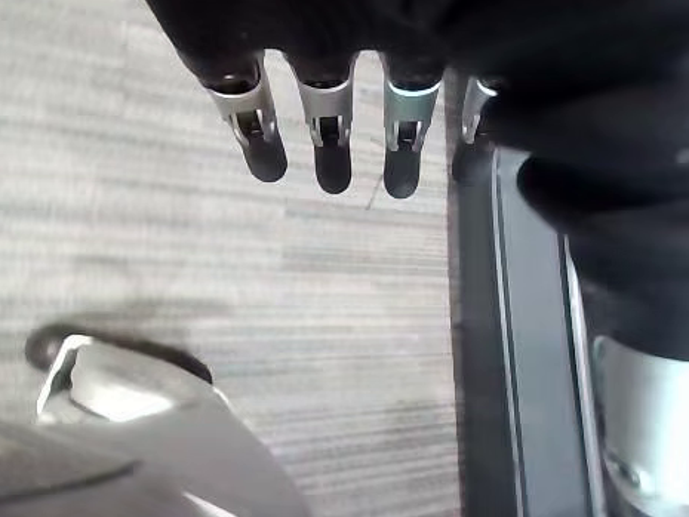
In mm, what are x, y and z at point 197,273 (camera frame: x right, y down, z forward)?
(-160, 18, 512)

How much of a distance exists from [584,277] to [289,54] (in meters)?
0.070

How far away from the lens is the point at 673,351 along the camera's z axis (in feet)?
0.265

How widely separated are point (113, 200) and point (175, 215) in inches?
2.37

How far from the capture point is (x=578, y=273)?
86mm

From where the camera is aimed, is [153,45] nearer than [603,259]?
No

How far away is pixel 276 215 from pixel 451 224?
0.238 meters

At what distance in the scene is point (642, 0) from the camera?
46 millimetres

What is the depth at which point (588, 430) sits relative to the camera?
49.6 centimetres

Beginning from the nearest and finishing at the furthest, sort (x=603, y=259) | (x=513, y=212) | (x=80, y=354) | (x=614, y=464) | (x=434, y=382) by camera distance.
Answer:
(x=603, y=259) < (x=614, y=464) < (x=80, y=354) < (x=513, y=212) < (x=434, y=382)

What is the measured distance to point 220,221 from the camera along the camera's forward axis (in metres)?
0.531

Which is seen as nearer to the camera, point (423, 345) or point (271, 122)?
point (271, 122)

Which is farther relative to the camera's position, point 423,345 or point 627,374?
point 423,345

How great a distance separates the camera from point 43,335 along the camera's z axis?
1.507 feet

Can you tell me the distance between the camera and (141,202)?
51.0 centimetres

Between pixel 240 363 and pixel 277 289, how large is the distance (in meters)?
0.094

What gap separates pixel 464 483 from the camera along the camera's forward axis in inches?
22.04

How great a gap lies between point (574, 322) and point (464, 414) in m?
0.185

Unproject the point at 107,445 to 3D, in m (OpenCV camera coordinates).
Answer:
(-0.134, 0.107, 0.262)

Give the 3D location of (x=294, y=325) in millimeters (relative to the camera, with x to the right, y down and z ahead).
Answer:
(-58, 80, 533)

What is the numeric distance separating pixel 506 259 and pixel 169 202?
376 millimetres

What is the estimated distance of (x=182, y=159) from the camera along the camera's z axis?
532mm

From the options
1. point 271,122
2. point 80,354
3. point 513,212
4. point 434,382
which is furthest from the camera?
point 434,382
